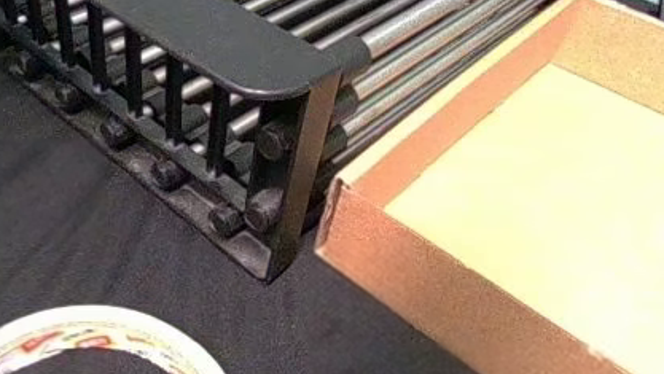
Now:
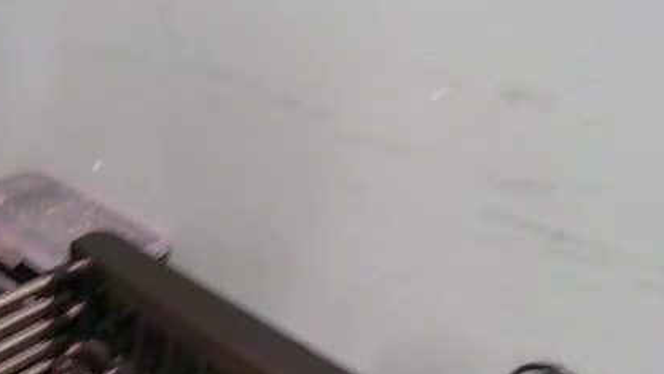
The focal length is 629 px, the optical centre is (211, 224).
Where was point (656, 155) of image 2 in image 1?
out of view
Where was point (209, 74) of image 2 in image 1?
out of view
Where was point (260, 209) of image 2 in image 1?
out of view
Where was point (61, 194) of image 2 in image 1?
out of view
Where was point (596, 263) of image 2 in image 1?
out of view
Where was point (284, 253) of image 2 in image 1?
out of view
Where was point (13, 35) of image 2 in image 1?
out of view
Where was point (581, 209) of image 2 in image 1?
out of view
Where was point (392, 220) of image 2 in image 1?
out of view
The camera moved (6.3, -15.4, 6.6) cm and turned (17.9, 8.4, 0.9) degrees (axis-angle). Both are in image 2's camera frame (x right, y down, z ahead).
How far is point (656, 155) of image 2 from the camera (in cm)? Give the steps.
Same point in image 1: out of view, so can't triangulate
Estimated depth ≈ 26.4 cm
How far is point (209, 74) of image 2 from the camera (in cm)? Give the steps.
Same point in image 1: out of view, so can't triangulate
Estimated depth ≈ 40.4 cm
